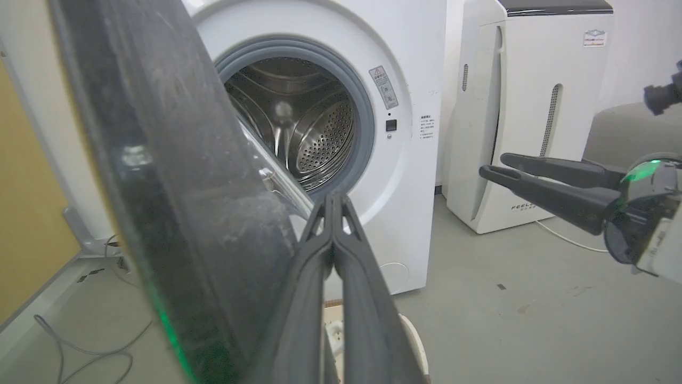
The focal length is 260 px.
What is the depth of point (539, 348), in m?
0.549
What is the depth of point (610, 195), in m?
0.144
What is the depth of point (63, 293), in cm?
84.4
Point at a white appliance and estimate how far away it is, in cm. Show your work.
Location: (533, 106)
Endpoints: (452, 107), (590, 125)
Span in pixels = sqrt((590 - 452)**2 + (125 - 107)**2) = 139 px
True span ~ 41.7 cm
Distance = focal length * true span / span in pixels = 260 * 41.7 / 139 = 78.0 cm
